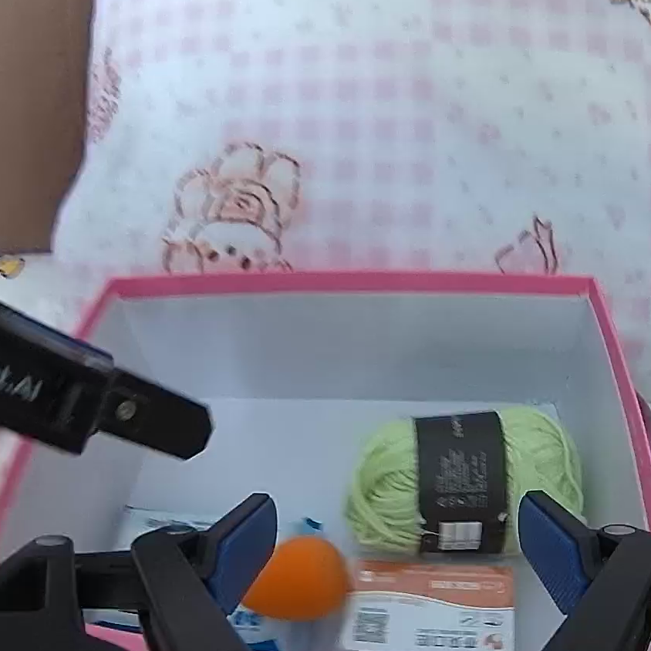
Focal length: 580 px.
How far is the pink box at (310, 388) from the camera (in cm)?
33.0
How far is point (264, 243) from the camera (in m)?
0.37
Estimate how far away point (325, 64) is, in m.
0.35
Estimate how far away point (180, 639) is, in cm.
6.0
